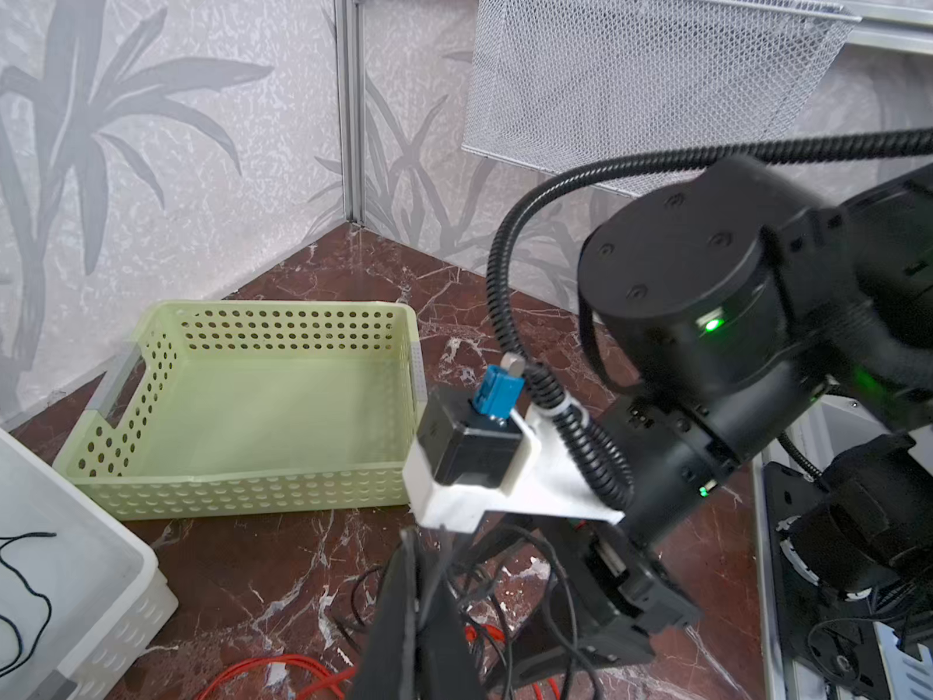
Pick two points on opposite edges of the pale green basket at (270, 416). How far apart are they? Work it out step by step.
Actual size ~ 22.1 cm
Edge pixels: (233, 301), (244, 513)
Apparent size = sqrt((244 - 233)**2 + (513 - 301)**2) = 212 px
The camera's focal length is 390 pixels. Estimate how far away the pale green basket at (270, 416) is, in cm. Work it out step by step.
Depth = focal length * actual size / apparent size = 390 * 22.1 / 212 = 40.7 cm
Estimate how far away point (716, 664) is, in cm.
32.0
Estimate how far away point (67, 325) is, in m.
0.457
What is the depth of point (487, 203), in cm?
69.6
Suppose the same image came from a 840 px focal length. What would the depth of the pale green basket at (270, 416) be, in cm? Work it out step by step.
Depth = focal length * actual size / apparent size = 840 * 22.1 / 212 = 87.6 cm
